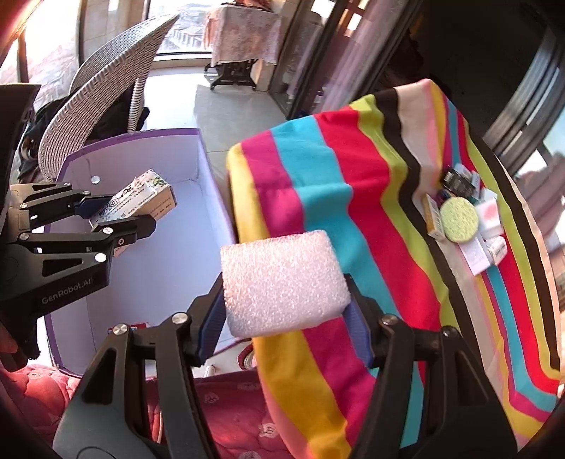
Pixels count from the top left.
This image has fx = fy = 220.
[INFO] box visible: 1.
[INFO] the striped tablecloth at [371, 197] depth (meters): 0.251
